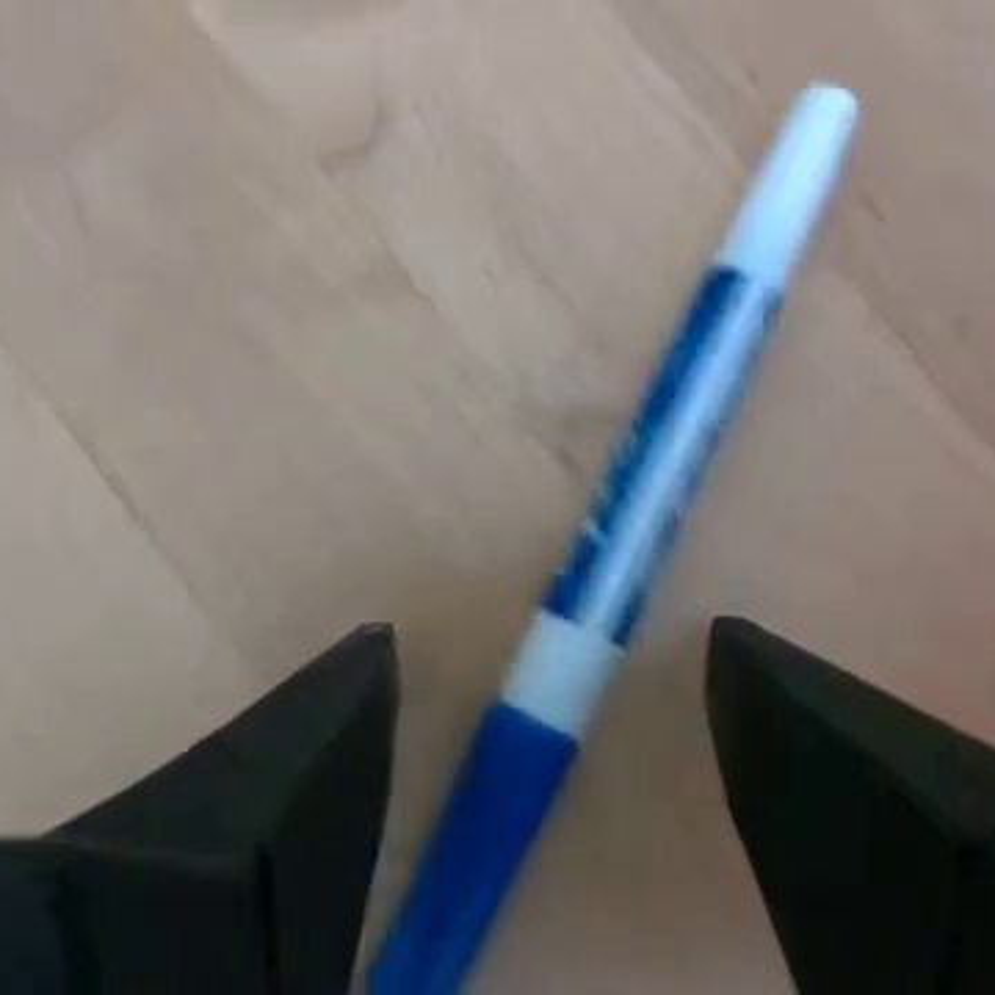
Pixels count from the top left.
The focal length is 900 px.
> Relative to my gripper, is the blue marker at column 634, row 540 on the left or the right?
Right
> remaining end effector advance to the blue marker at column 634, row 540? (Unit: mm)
6mm
